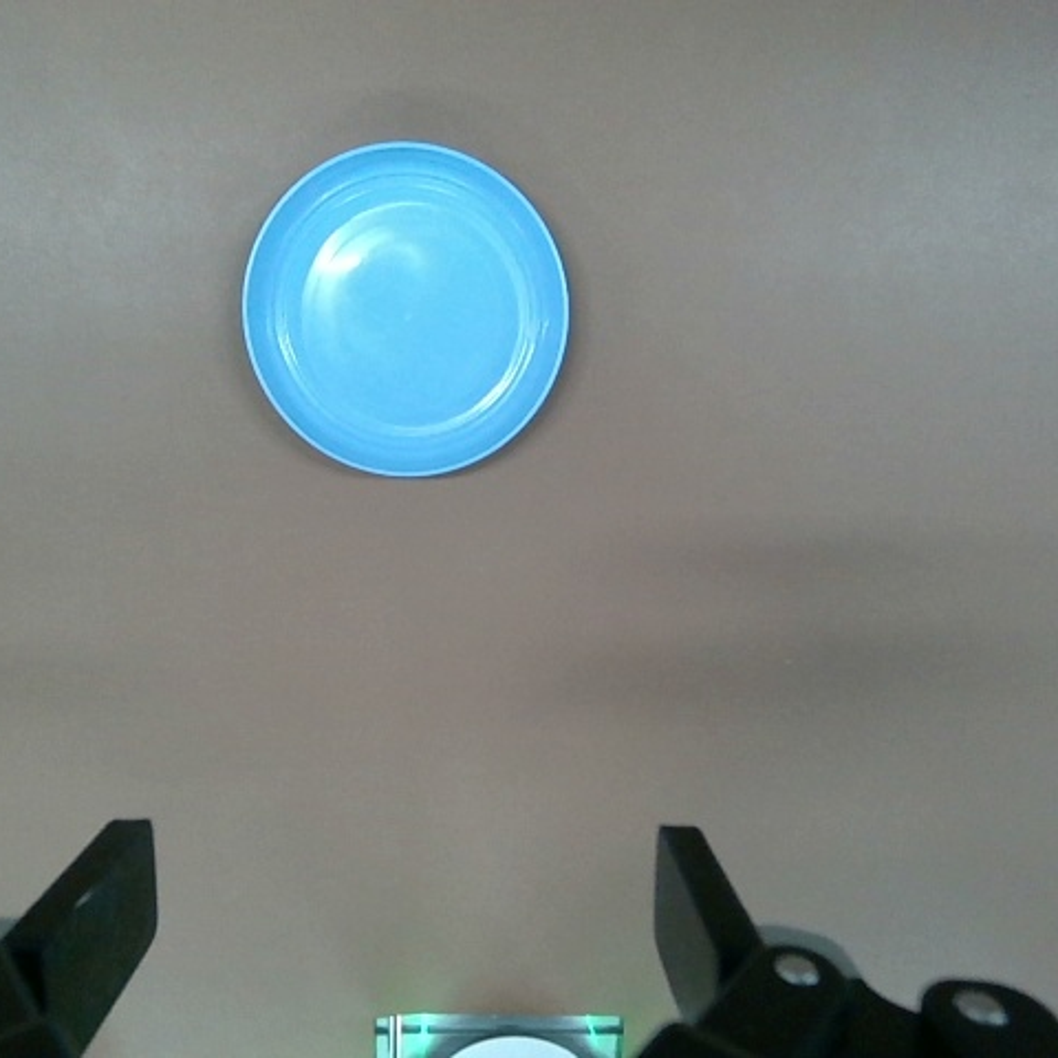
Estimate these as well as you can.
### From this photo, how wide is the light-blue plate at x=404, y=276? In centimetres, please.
20.1 cm, roughly.

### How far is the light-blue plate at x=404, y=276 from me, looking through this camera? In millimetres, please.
Roughly 535 mm.

